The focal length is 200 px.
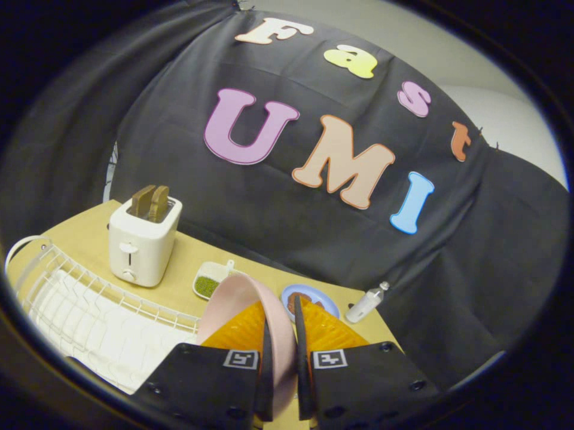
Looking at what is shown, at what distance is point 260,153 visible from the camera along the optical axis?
63.1 cm

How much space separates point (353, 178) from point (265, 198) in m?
0.329

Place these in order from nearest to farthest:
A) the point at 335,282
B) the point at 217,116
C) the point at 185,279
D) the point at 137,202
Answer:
the point at 137,202 → the point at 185,279 → the point at 217,116 → the point at 335,282

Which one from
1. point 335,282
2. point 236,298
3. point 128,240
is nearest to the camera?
point 236,298

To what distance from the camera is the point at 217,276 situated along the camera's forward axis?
1.546 ft

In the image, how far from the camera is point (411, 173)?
68.4 cm

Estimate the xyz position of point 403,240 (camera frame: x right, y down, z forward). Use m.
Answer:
(0.519, 0.128, 0.758)

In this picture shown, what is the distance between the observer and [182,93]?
51.0 cm

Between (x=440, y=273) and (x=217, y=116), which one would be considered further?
(x=440, y=273)

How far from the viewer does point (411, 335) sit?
2.246 feet

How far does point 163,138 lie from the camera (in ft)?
1.846

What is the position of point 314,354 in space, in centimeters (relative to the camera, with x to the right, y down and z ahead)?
(1.1, 6.7, 6.1)

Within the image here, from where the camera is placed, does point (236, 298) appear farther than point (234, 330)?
Yes

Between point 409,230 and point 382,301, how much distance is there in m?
0.453

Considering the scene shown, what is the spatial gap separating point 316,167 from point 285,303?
20.00 inches

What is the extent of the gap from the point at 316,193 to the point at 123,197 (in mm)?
791

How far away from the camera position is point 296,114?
1.960ft

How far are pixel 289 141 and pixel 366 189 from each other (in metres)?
0.346

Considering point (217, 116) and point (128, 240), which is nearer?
point (128, 240)

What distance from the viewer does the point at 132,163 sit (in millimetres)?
565

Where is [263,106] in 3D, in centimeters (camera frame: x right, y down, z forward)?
(-8.2, -43.9, 58.3)

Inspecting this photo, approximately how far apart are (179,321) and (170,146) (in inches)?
25.12

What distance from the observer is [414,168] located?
2.228 ft
